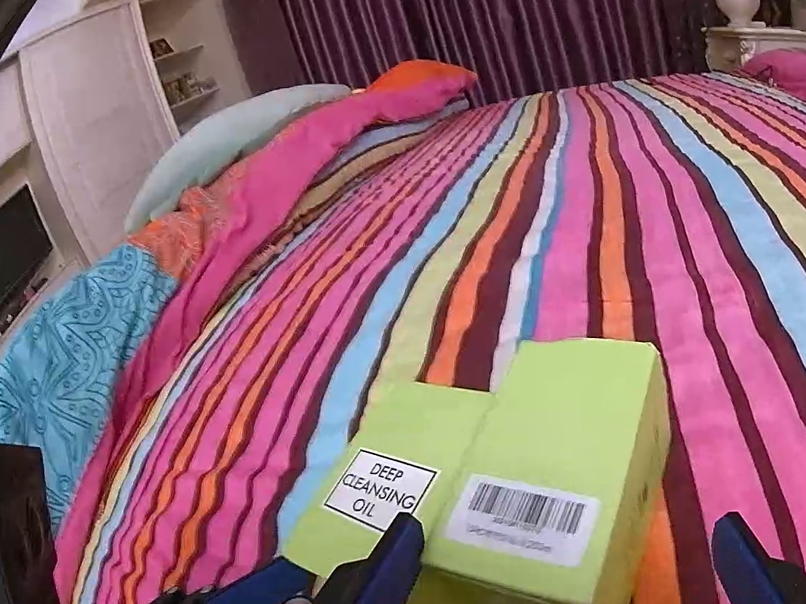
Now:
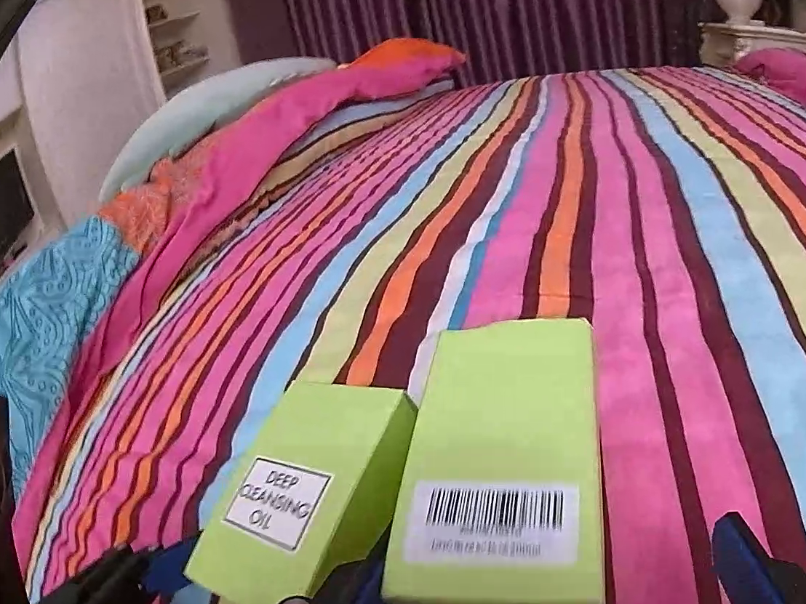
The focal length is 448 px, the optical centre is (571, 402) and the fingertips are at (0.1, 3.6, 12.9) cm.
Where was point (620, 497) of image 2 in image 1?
[705, 475]
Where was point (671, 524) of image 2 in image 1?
[752, 495]
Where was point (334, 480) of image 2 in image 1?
[440, 475]
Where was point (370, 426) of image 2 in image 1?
[456, 429]
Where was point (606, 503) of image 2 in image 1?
[692, 481]
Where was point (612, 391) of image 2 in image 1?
[683, 382]
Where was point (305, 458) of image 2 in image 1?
[406, 454]
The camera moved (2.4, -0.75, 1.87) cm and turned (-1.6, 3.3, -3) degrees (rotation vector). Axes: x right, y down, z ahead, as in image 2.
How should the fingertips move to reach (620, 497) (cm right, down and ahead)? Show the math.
Match in image 1: (705, 475)
Lens distortion: too large to triangulate
Depth ≈ 15.3 cm
Right of the camera = (x - centre x) × depth / focal length = (620 - 571) × 15.3 / 448 = 1.7 cm
Down from the camera = (y - centre y) × depth / focal length = (497 - 402) × 15.3 / 448 = 3.2 cm
From the fingertips = (right, down, depth) - fingertips = (1.7, 3.2, 15.3) - (0.1, 3.6, 12.9) = (1.6, -0.4, 2.4) cm
Between the fingers? no
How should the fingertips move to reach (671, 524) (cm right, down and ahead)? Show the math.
Match in image 1: (752, 495)
Lens distortion: too large to triangulate
Depth ≈ 14.4 cm
Right of the camera ≈ 3.4 cm
Down from the camera ≈ 4.1 cm
From the fingertips = (right, down, depth) - fingertips = (3.4, 4.1, 14.4) - (0.1, 3.6, 12.9) = (3.3, 0.5, 1.5) cm
Between the fingers? maybe
